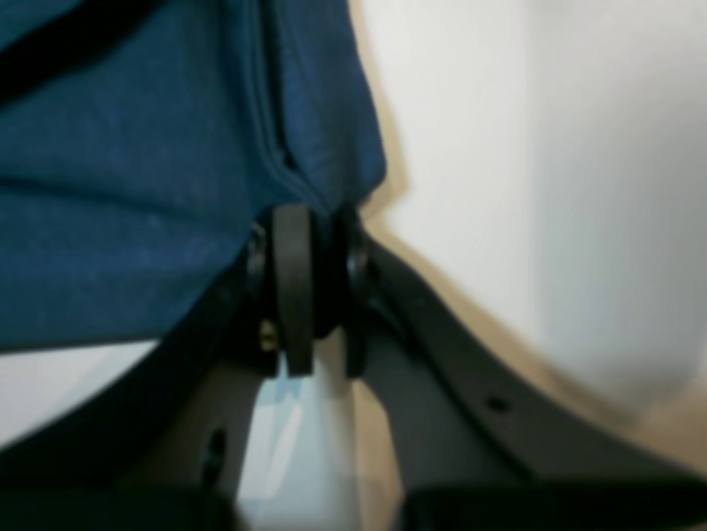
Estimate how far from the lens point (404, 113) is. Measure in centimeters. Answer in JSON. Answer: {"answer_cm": 11.4}
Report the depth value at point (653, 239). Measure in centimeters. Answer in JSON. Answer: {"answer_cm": 13.3}
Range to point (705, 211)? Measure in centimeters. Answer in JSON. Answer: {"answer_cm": 13.6}
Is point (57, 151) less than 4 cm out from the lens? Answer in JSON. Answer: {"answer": false}
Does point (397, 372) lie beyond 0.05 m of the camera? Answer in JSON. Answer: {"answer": true}
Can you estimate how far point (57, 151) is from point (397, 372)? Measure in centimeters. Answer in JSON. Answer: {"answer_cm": 10.3}
